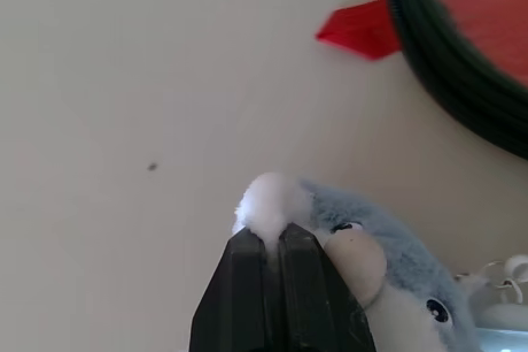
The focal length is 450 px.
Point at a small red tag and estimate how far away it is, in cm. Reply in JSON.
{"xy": [363, 30], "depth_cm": 19.0}
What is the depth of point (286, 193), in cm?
12.5
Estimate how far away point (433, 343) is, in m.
0.10
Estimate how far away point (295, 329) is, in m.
0.08
